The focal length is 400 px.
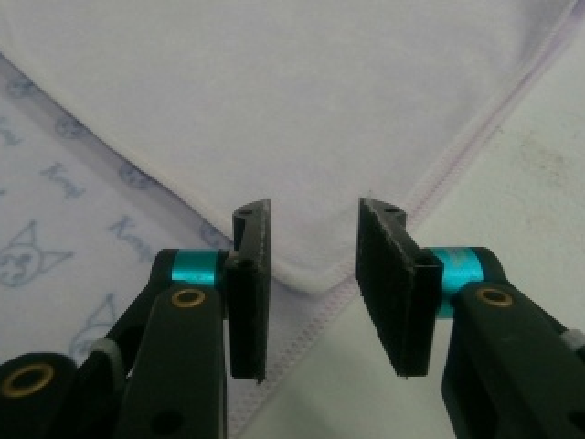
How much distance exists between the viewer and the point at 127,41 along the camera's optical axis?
0.25m

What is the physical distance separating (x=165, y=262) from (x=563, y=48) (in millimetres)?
267

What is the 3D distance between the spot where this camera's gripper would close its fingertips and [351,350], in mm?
43

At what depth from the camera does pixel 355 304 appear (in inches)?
5.51

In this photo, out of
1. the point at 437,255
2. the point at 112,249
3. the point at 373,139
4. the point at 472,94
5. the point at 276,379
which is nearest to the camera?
the point at 437,255

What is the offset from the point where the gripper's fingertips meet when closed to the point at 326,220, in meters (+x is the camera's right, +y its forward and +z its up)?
(0.010, 0.049, 0.006)

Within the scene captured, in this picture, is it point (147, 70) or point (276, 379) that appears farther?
point (147, 70)

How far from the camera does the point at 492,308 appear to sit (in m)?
0.07

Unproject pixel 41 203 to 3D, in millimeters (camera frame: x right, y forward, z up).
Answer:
(-107, 163, 7)

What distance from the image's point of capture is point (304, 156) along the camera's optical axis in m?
0.18

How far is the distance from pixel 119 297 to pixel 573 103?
0.23 metres

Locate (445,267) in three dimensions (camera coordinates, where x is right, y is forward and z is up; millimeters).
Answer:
(28, 75, -9)

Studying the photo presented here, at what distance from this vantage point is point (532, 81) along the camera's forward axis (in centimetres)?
21.9

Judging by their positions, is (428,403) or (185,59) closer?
(428,403)

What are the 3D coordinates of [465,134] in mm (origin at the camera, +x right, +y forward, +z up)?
(82, 193, 41)

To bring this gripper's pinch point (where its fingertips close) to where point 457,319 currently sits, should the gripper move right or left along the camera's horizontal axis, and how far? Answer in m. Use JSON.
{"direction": "right", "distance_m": 0.025}

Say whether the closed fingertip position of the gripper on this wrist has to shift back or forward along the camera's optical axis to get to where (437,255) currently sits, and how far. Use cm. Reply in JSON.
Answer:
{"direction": "back", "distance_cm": 3.5}

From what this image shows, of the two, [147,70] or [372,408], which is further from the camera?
[147,70]

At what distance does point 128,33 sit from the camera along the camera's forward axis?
25.1 centimetres

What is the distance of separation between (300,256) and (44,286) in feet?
0.31

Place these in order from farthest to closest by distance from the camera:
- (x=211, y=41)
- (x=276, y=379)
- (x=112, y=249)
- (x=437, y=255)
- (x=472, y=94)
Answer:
1. (x=211, y=41)
2. (x=472, y=94)
3. (x=112, y=249)
4. (x=276, y=379)
5. (x=437, y=255)

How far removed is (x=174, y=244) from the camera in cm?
15.2

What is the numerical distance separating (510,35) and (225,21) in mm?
179

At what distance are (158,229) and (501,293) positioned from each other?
0.13 m

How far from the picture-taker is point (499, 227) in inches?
6.32

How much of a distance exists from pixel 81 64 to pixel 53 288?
0.15 m

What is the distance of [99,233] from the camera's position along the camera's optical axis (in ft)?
0.51
